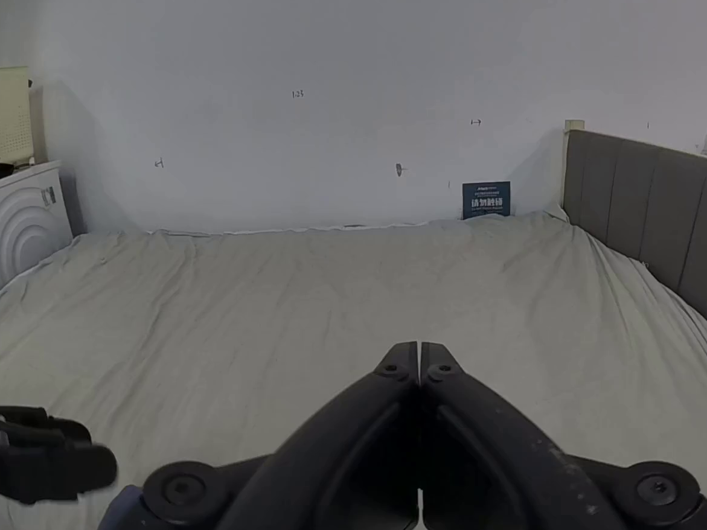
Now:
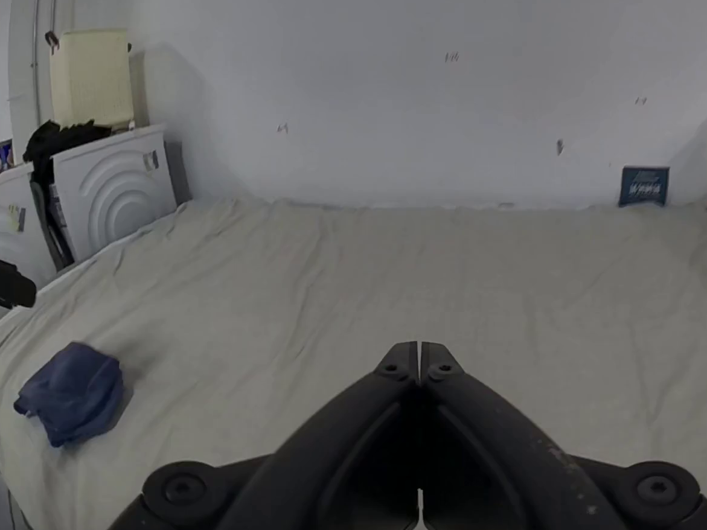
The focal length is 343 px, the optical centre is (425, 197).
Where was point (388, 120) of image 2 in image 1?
[246, 153]
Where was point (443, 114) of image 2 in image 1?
[292, 146]
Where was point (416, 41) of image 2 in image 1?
[268, 80]
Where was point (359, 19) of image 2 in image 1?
[220, 60]
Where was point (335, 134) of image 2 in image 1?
[202, 168]
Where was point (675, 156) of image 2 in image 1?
[515, 170]
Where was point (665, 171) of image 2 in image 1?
[506, 185]
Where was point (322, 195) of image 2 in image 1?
[195, 224]
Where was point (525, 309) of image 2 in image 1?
[327, 316]
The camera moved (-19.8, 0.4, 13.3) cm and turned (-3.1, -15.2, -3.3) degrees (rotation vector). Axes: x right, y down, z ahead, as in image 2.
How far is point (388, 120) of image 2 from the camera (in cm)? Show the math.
In image 1: (246, 153)
Lens distortion: too large to triangulate
Depth by eye ~ 112.1 cm
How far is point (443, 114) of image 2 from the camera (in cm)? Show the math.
In image 1: (292, 146)
Lens distortion: too large to triangulate
Depth by eye ~ 107.8 cm
